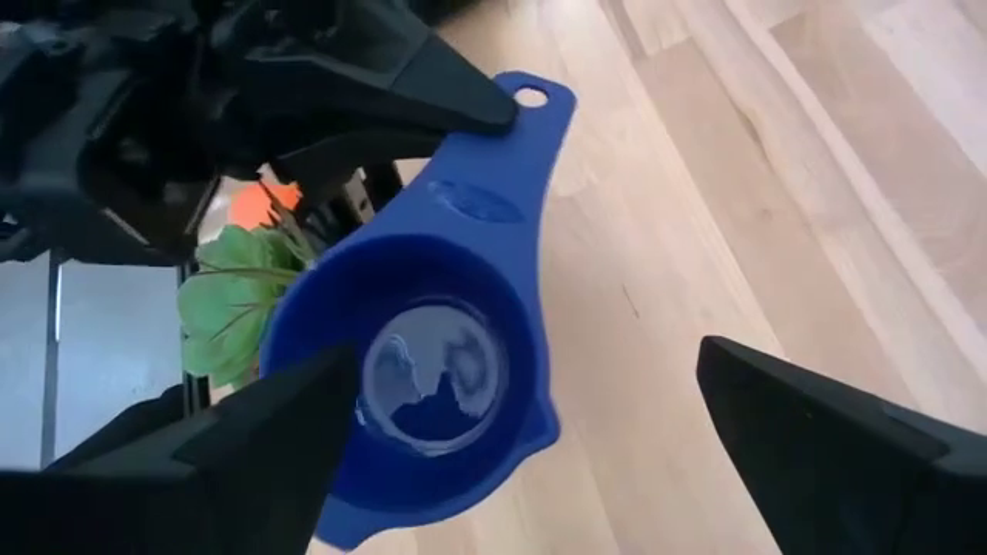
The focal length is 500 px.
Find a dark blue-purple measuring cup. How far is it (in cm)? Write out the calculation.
Pixel: (437, 262)
Edge pixels: (281, 303), (540, 315)
Span in pixels = √((540 − 281)² + (315 − 303)²) = 259 px
Physical span ≈ 6.6 cm
Distance from the camera = focal length × physical span ÷ span in pixels = 500 × 6.6 ÷ 259 = 12.7 cm
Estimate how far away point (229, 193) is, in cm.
53.3
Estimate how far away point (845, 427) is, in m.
0.070
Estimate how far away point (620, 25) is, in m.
0.403
